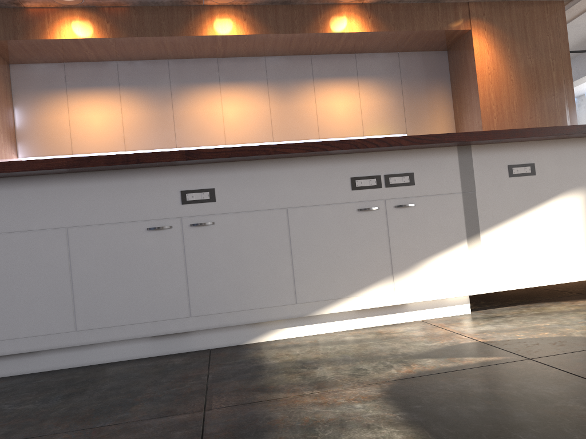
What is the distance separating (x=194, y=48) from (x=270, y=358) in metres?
3.69

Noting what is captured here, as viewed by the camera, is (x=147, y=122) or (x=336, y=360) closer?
(x=336, y=360)

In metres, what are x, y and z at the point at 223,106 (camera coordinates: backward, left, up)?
(-5.15, 0.93, 1.27)

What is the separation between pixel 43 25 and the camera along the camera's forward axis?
4.35m

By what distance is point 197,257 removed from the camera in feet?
8.05

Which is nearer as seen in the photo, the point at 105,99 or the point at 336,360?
the point at 336,360

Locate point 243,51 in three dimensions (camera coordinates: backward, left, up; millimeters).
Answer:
(-5064, 712, 1789)

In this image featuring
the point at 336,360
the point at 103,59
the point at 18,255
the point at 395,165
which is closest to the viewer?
the point at 336,360

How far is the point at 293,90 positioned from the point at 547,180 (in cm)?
313

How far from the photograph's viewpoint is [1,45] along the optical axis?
4.38 m

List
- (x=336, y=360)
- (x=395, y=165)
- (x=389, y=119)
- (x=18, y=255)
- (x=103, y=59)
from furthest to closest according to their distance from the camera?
(x=389, y=119), (x=103, y=59), (x=395, y=165), (x=18, y=255), (x=336, y=360)

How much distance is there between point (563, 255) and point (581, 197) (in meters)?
0.35

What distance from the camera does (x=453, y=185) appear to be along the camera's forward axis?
2.71 metres

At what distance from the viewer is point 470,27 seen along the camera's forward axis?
5.09m

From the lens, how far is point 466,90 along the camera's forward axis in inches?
209

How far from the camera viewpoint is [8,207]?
2.31 m

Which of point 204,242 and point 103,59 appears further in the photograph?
point 103,59

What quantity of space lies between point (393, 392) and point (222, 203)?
133 centimetres

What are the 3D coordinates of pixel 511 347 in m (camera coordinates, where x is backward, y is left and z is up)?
(-1.94, -0.75, -0.45)

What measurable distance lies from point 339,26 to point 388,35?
1.76ft

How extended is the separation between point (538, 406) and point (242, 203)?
163 centimetres

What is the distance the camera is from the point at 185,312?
2435 mm

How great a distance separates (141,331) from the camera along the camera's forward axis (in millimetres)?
2397
